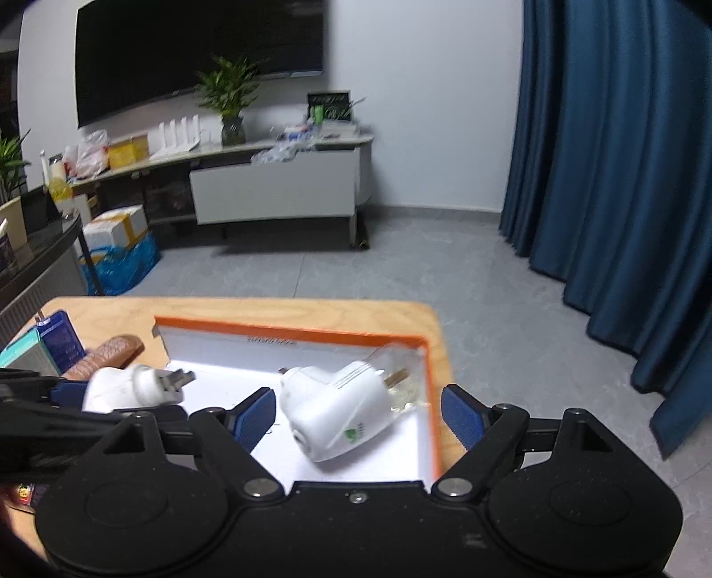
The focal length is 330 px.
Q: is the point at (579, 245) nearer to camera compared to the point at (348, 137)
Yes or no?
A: yes
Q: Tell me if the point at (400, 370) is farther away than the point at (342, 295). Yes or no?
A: no
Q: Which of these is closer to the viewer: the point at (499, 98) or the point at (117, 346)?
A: The point at (117, 346) is closer to the camera.
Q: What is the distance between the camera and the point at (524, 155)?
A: I'd estimate 123.0 cm.
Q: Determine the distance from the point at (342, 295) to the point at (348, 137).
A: Approximately 64.1 cm.
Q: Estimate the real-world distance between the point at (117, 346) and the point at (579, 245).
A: That's roughly 129.4 cm.
